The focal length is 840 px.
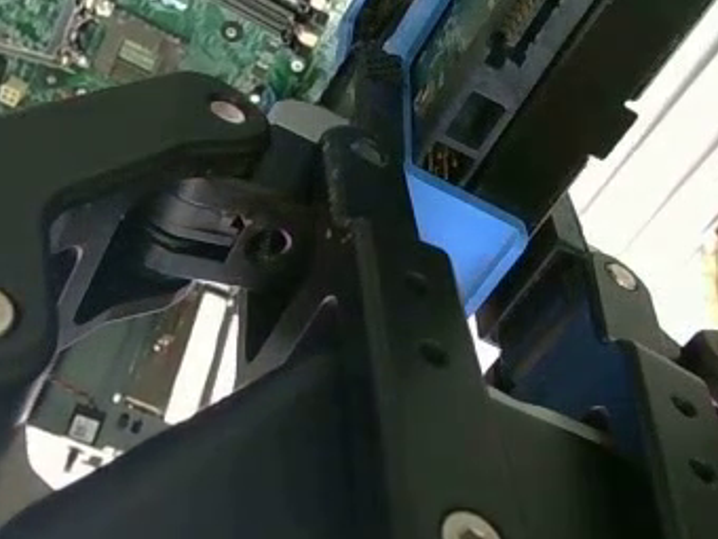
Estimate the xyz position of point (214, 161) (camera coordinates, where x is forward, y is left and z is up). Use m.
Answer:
(0.105, 0.018, 0.014)

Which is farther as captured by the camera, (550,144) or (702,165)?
(702,165)

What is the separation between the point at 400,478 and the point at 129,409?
0.394m

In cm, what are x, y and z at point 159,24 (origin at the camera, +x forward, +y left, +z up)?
(43.7, 10.5, 13.0)

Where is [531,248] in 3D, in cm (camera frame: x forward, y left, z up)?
(13.5, -2.8, 0.4)

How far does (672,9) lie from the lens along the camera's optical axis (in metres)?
0.105

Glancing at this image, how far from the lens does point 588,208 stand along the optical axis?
1.689 feet

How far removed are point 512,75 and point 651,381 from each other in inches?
1.87

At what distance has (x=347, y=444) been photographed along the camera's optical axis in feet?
0.249

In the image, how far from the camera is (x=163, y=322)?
0.500m

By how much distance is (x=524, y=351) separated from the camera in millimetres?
127

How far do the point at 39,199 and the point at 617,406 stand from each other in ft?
0.217

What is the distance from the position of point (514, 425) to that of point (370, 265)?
0.073ft

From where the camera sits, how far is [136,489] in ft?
0.216

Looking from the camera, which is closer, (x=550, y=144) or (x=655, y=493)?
(x=655, y=493)

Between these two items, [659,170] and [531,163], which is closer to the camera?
[531,163]

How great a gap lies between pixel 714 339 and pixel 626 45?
0.143ft

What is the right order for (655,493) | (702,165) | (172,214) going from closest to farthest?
(655,493)
(172,214)
(702,165)

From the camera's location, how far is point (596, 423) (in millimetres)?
102

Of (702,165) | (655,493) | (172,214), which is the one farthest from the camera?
(702,165)

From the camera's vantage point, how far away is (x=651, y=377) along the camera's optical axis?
96mm

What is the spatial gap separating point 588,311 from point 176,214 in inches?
2.27

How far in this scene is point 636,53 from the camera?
0.110 meters
